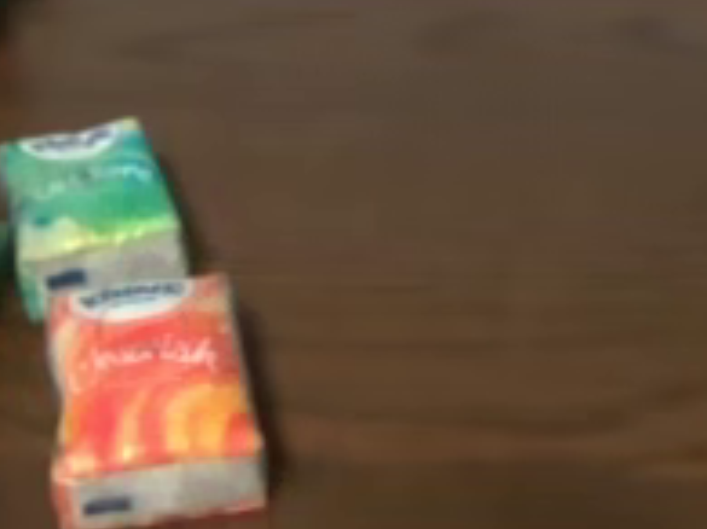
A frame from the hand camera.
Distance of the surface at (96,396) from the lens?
12.0 in

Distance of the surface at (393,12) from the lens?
21.6 in

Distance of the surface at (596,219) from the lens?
16.4 in

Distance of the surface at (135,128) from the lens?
16.2 in

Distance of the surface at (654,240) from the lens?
16.0 in

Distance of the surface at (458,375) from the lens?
14.0 in

